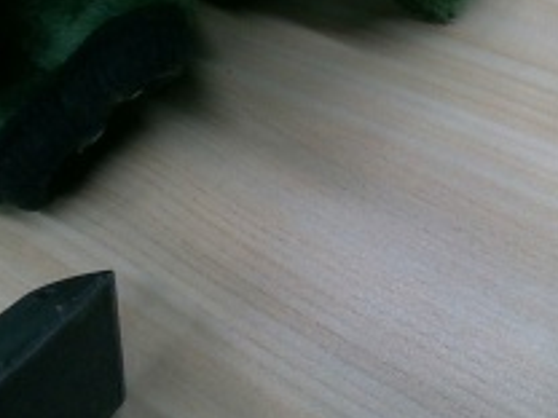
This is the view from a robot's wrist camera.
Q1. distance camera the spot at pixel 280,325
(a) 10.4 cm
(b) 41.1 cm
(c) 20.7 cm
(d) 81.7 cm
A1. (a)

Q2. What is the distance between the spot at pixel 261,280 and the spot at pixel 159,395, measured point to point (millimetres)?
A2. 27 mm

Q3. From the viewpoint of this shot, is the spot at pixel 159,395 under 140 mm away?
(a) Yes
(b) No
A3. (a)

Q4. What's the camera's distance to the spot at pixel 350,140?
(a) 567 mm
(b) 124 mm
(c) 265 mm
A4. (b)

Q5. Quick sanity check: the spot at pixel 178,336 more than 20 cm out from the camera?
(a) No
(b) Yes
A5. (a)

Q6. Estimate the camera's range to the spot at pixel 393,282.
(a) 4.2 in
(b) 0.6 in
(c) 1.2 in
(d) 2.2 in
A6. (a)

